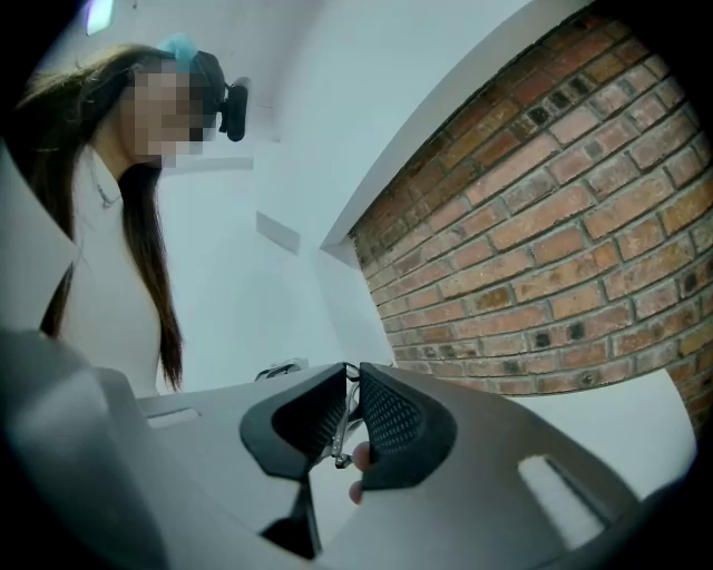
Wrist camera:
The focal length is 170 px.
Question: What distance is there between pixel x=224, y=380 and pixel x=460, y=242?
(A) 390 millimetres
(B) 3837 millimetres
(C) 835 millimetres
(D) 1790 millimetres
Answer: C

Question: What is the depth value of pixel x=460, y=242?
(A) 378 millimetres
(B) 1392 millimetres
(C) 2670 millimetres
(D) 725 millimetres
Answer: A

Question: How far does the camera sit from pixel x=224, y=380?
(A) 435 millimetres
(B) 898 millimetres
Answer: A

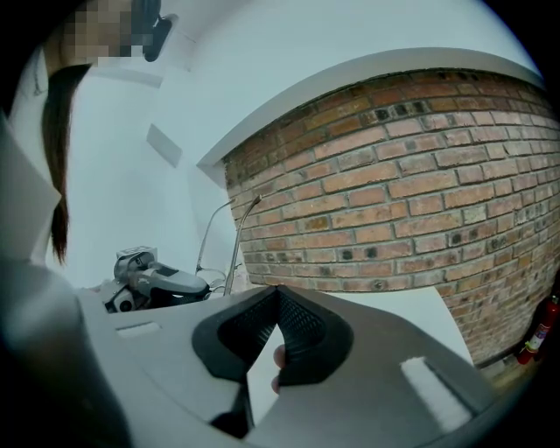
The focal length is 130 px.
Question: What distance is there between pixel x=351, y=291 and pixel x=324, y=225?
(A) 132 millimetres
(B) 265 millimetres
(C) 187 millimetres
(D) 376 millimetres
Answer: B

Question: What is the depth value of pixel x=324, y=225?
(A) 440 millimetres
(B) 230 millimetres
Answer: A

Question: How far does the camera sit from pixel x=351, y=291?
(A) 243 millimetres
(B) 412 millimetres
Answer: B

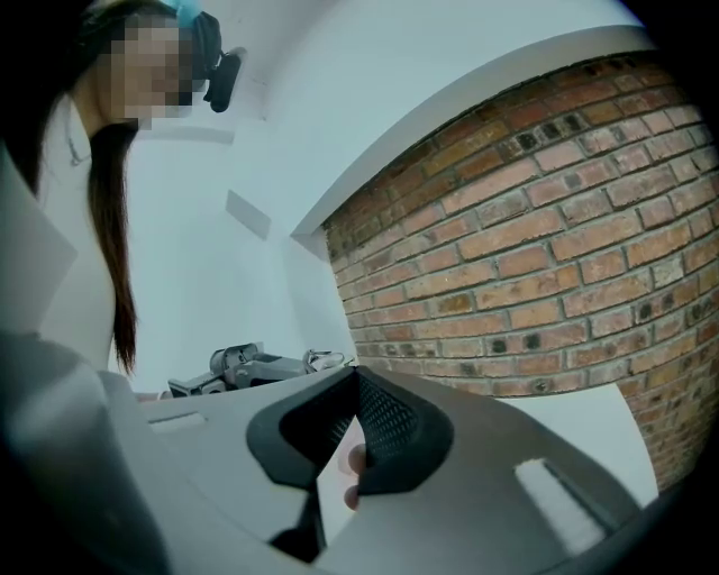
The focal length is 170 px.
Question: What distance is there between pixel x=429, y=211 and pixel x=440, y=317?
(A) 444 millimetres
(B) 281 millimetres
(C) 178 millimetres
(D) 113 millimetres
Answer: B

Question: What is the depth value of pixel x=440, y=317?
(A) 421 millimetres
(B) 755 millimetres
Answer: A

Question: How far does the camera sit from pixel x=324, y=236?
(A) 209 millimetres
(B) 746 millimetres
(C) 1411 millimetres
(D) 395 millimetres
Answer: B

